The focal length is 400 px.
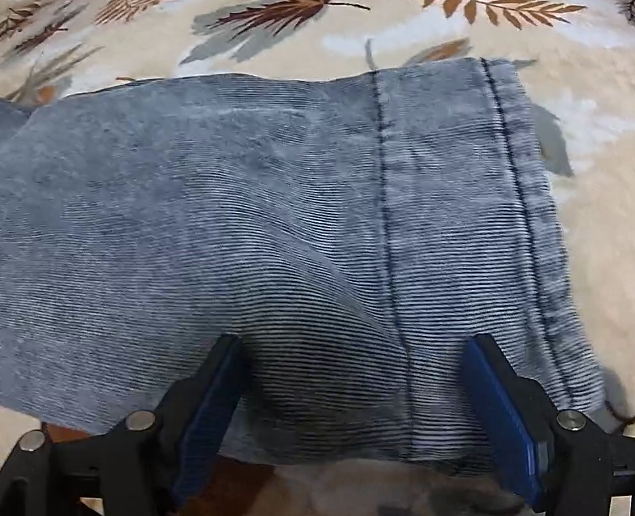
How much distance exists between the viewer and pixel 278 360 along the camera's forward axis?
11.9 centimetres

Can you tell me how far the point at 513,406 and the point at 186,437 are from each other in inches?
2.69

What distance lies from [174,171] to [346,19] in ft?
0.62

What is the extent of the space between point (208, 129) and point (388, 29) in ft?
0.51

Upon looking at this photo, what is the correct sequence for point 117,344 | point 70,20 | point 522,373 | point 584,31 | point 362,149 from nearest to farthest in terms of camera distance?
point 522,373 < point 117,344 < point 362,149 < point 584,31 < point 70,20

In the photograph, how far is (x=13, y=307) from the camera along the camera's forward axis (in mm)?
149

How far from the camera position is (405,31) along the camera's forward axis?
0.24m

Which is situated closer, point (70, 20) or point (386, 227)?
point (386, 227)

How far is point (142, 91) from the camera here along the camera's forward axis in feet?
0.66

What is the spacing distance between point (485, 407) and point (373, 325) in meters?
0.05

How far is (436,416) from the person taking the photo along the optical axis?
0.350ft

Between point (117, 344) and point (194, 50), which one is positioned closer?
point (117, 344)

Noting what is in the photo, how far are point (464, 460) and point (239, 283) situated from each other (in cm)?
9.4

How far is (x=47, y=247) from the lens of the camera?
0.16 metres

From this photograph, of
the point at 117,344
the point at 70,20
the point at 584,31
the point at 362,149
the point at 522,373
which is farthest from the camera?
the point at 70,20

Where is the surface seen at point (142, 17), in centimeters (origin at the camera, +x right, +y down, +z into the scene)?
(-18.8, -24.4, 33.4)

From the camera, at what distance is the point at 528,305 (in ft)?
0.39

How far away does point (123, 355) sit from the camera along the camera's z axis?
0.13m

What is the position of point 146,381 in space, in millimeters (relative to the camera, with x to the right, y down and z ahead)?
(-60, 43, 126)

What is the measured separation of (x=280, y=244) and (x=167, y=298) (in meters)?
0.05

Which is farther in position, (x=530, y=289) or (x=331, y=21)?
(x=331, y=21)

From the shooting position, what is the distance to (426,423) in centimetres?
10.6

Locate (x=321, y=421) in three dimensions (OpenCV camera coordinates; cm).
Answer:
(0.0, 4.8, 11.2)
